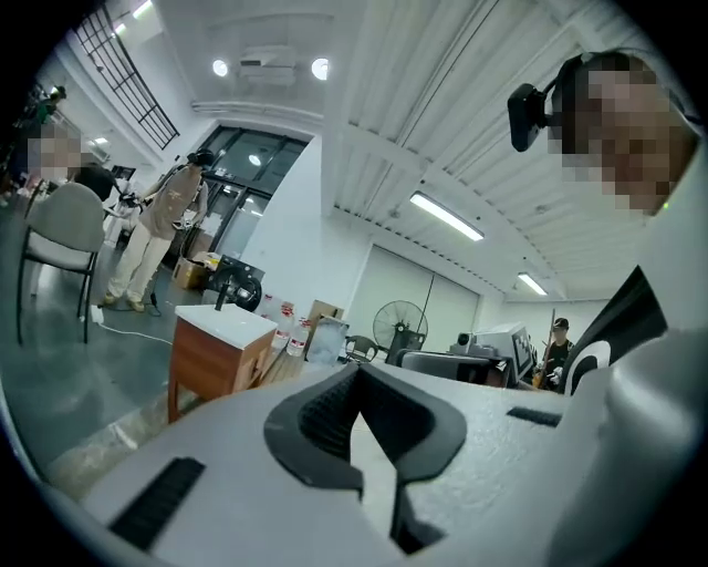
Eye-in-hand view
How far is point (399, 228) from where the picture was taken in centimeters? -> 340
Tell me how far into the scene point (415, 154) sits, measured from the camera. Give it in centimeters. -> 161
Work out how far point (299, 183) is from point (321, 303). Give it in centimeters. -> 272
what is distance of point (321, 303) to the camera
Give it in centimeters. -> 318
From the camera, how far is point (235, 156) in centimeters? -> 348
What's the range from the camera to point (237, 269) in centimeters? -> 218
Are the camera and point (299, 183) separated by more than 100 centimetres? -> Yes
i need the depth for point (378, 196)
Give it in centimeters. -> 261
